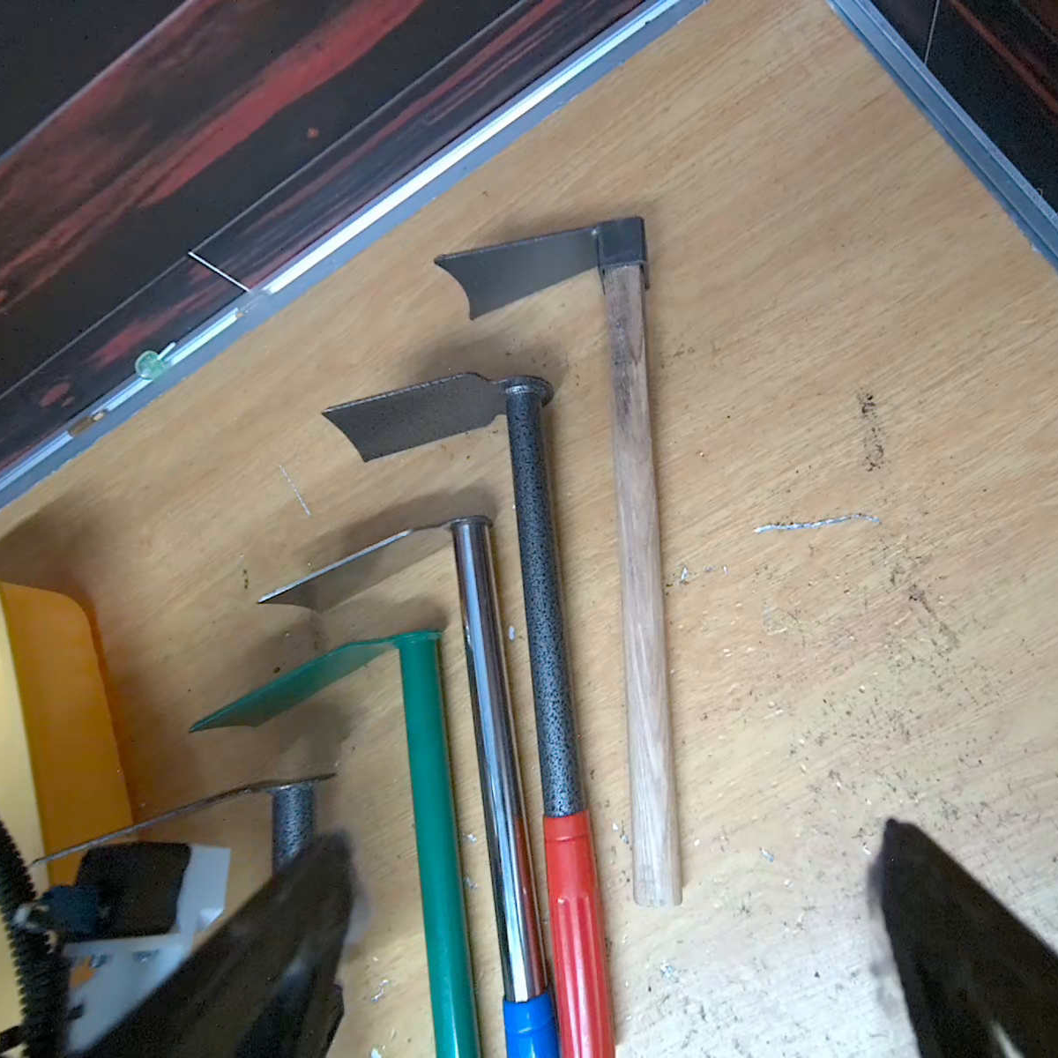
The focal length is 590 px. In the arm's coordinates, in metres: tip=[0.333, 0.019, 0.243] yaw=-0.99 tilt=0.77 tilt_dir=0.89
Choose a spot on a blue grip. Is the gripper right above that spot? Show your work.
Blue grip: at (528, 1019)
Spot straight below the gripper: (728, 745)
Error right in the picture ≈ -0.103 m
Error up in the picture ≈ -0.123 m
Picture right, in the arm's axes = (cos(yaw), sin(yaw)) = (cos(-0.99), sin(-0.99)) = (0.549, -0.836)
Picture up, in the arm's axes = (-sin(yaw), cos(yaw)) = (0.836, 0.549)
Move = error right · picture right + error up · picture up = -0.103 · (0.549, -0.836) + (-0.123) · (0.836, 0.549) = (-0.159, 0.019) m
Goal = tip + move = (0.333, 0.019) + (-0.159, 0.019) = (0.174, 0.038) m
Length of the move = √((-0.159)² + 0.019²) = 0.160 m
Lined up (within 0.02 m)? 0.160 ≥ 0.02, so no
